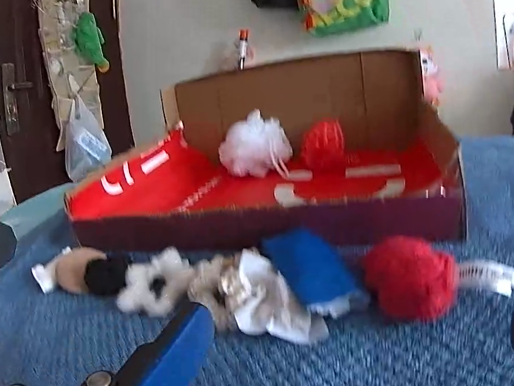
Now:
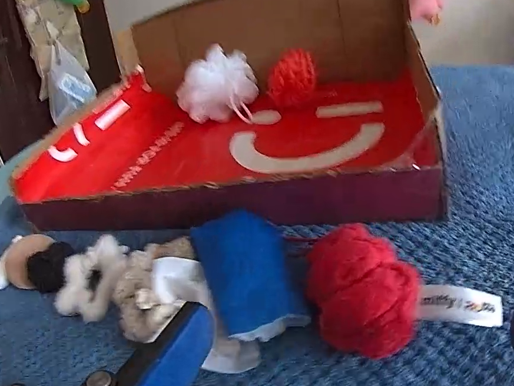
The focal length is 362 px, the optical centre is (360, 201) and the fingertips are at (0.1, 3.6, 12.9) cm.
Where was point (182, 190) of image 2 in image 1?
[253, 208]
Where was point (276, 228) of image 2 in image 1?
[331, 244]
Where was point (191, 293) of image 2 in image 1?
[267, 282]
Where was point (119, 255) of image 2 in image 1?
[184, 265]
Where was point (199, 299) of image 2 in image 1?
[274, 287]
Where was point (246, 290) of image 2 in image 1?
[318, 277]
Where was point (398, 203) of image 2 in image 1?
[429, 223]
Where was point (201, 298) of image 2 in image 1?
[278, 285]
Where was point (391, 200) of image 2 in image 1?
[424, 221]
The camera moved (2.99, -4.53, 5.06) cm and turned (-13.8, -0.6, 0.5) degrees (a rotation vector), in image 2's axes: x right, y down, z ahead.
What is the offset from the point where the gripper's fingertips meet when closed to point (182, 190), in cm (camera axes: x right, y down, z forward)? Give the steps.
In image 1: (253, 208)
Lens distortion: too large to triangulate
Depth by eye: about 18.5 cm
Right of the camera: about -10.0 cm
Down from the camera: about -0.6 cm
From the fingertips = (right, down, depth) - fingertips = (-10.0, -0.6, 18.5) - (0.1, 3.6, 12.9) = (-10.1, -4.2, 5.6) cm
Between the fingers? no
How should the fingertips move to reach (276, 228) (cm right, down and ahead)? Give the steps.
In image 1: (331, 244)
Lens distortion: small
With the camera's turn undone = (331, 244) rotated by (13.8, 0.6, -0.5) degrees = (335, 157)
Disparity in y = 157 - 228 = -71 px
Pixels from centre = 157 - 201 = -44 px
Depth = (focal length * move down - pixels from centre * move ahead) / disparity = (362 * (-4.53) - (-44) * 5.06) / (-71) = (-1639.86 - (-222.64)) / (-71) = -1417.22 / (-71) = 20.0 cm
Right of the camera: about -4.8 cm
Down from the camera: about 1.6 cm
From the fingertips = (right, down, depth) - fingertips = (-4.8, 1.6, 20.0) - (0.1, 3.6, 12.9) = (-4.9, -2.0, 7.1) cm
Between the fingers? no
